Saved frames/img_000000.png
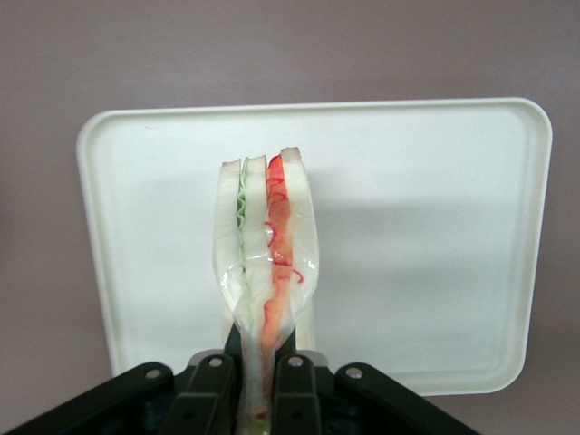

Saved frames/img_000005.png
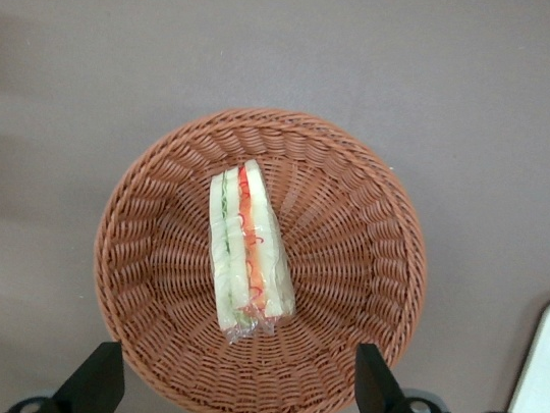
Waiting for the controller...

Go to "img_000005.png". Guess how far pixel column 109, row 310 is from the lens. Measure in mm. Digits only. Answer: 357
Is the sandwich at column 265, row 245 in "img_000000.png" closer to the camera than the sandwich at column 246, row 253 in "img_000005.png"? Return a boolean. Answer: True
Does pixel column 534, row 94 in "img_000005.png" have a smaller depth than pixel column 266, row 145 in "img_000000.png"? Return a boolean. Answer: False
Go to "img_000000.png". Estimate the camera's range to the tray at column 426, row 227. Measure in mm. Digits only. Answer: 302
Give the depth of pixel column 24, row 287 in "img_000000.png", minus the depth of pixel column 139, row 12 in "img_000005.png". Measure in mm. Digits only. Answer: -60
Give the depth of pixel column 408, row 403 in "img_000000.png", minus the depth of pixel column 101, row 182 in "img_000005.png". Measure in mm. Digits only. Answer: -298
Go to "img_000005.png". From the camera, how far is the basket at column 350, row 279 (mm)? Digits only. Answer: 385
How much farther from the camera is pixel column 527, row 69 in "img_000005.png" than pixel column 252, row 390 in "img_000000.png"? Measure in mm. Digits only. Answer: 249
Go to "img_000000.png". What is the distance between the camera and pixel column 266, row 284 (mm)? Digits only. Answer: 145
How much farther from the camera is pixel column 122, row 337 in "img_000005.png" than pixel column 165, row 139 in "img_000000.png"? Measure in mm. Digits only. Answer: 71
